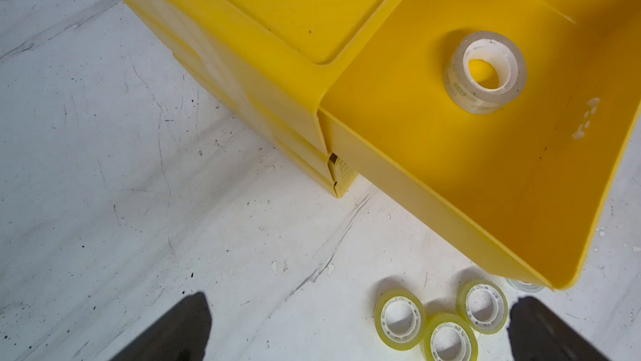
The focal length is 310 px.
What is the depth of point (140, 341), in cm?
7.2
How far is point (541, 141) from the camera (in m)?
0.20
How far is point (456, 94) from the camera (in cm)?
19.7
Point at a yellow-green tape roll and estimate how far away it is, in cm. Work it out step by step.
Pixel: (450, 339)
Opposite edges: (423, 347), (477, 347)
Apparent size = 477 − 423 = 54 px
Physical size ≈ 4.9 cm
Distance from the camera = focal length × physical size ÷ apparent size = 310 × 4.9 ÷ 54 = 28.1 cm
